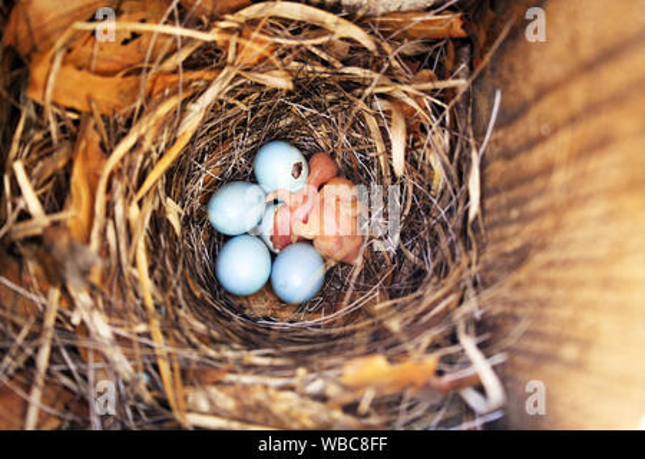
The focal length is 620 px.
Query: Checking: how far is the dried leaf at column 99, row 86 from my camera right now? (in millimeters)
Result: ~173 mm
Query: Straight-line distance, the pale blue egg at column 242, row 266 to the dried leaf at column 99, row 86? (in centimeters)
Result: ~7.2 cm
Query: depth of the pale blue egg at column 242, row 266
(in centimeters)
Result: ~20.8 cm
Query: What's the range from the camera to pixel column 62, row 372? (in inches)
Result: ~6.6 in
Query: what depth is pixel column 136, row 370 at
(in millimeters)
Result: ~169 mm
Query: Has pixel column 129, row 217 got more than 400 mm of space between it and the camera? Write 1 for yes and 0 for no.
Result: 0
